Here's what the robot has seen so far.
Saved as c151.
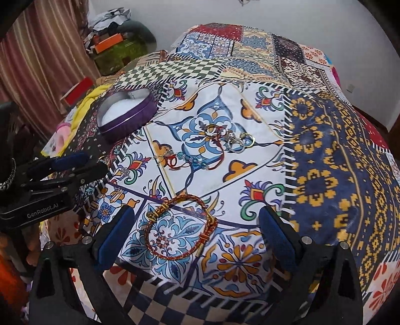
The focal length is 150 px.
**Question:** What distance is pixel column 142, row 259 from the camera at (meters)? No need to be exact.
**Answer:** ~0.11 m

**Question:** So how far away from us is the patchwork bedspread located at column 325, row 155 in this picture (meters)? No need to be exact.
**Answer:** ~0.11 m

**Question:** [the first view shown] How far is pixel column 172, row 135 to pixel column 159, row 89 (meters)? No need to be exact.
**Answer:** ~0.12 m

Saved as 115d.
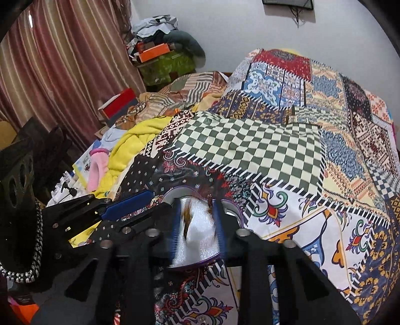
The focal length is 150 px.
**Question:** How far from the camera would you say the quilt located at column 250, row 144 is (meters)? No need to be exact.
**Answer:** ~0.22 m

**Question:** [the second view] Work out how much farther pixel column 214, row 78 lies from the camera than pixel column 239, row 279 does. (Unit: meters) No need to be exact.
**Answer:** ~0.70 m

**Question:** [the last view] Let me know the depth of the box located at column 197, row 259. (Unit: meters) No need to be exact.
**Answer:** ~0.13 m

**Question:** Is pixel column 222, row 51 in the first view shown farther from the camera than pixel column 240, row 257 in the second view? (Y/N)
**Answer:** Y

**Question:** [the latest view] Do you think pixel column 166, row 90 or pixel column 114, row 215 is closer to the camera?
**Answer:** pixel column 114, row 215

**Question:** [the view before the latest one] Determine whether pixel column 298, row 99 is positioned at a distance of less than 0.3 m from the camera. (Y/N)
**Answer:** Y

